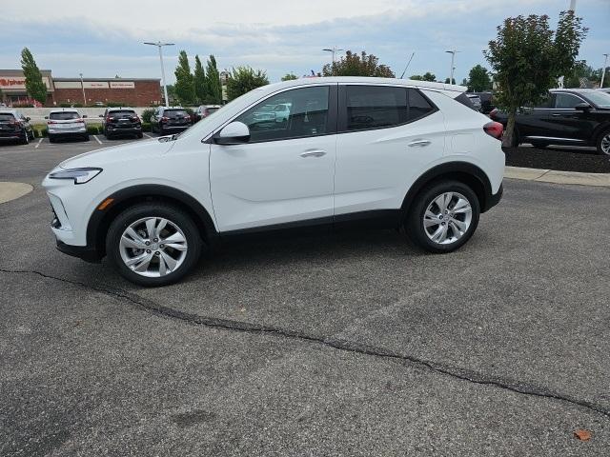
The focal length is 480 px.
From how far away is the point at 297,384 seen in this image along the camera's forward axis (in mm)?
2859

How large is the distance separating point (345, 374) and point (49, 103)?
81.1 meters

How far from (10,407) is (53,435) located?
432mm

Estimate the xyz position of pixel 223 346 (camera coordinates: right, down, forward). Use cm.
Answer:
(-56, 80, 330)

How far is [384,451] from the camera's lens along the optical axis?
232 cm

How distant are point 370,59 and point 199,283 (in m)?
22.2

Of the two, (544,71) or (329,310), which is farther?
(544,71)

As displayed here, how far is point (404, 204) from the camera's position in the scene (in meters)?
4.81

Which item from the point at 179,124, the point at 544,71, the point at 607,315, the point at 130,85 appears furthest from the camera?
the point at 130,85

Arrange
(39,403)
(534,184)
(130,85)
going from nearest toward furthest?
(39,403), (534,184), (130,85)

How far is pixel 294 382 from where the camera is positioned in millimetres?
2881

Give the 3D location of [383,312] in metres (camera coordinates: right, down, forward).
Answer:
(0.61, 0.65, 3.73)

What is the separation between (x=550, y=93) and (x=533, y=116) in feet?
2.12

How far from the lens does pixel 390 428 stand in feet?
8.09

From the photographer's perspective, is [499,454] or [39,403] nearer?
[499,454]

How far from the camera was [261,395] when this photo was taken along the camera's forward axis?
276 cm

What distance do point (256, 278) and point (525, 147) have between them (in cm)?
1092

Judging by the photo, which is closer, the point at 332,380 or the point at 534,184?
the point at 332,380

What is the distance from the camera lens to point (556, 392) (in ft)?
8.90

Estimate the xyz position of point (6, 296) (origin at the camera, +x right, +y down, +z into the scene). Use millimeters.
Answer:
(-2628, 599, 4254)

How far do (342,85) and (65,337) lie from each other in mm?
3186

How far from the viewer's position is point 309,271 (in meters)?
4.63

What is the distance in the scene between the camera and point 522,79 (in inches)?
436
